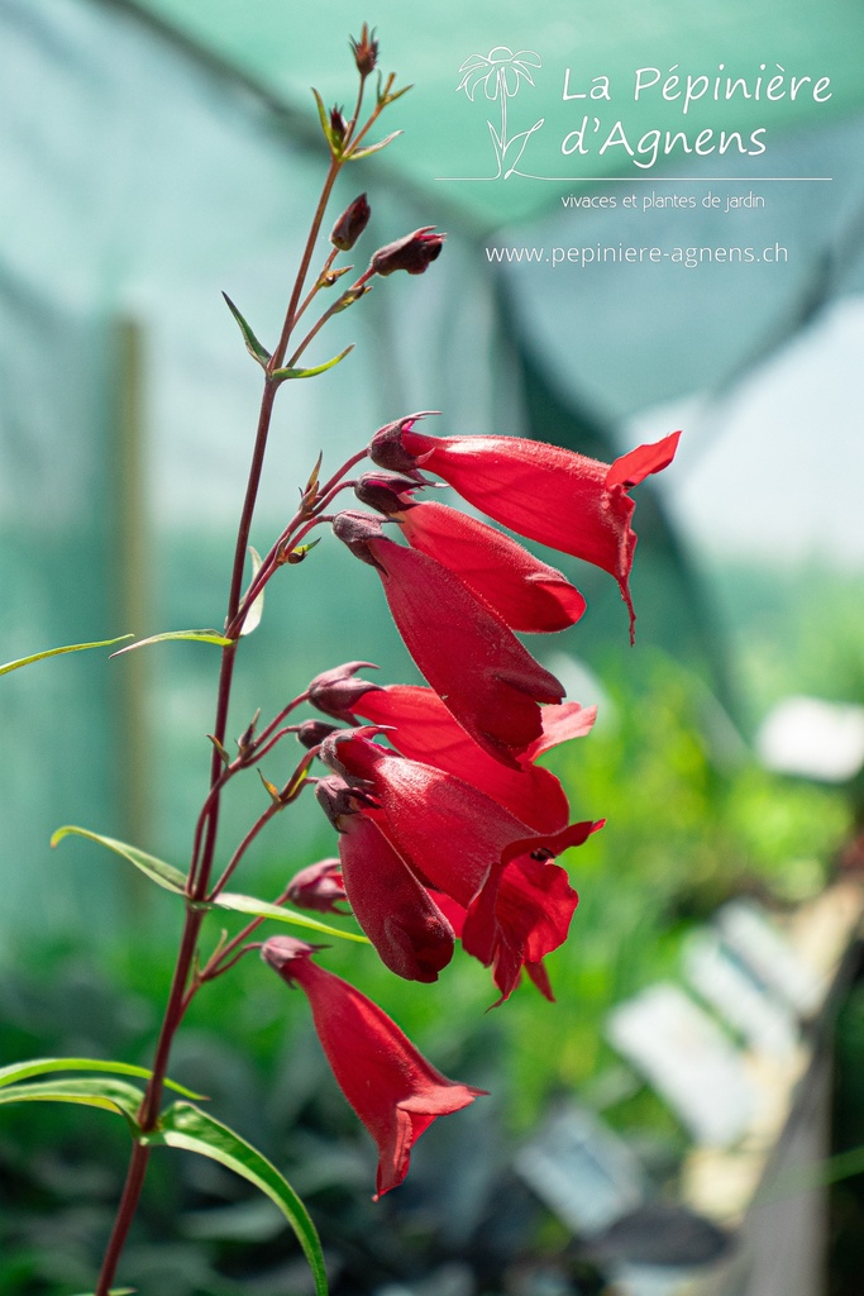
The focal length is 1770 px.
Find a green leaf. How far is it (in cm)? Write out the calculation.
Pixel: (280, 915)
Opposite edges: (216, 897), (368, 940)
Apparent size = sqrt((368 - 216)^2 + (940 - 897)^2) = 158 px
Real size ≈ 2.3 cm
Distance = focal length * real size / apparent size = 1770 * 2.3 / 158 = 25.8 cm
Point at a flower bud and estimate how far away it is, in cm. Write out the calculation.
Pixel: (409, 253)
Opposite edges: (370, 268), (444, 237)
Apparent size = sqrt((444 - 370)^2 + (268 - 237)^2) = 80 px
Real size ≈ 1.1 cm
Distance = focal length * real size / apparent size = 1770 * 1.1 / 80 = 24.3 cm
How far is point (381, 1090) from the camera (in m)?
0.27
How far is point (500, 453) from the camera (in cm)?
26.0
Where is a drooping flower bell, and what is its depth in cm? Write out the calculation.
Pixel: (538, 487)
Opposite edges: (375, 438), (631, 517)
Apparent size = sqrt((631 - 375)^2 + (517 - 438)^2) = 268 px
Real size ≈ 3.9 cm
Distance = focal length * real size / apparent size = 1770 * 3.9 / 268 = 25.8 cm
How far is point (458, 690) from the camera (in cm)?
24.3
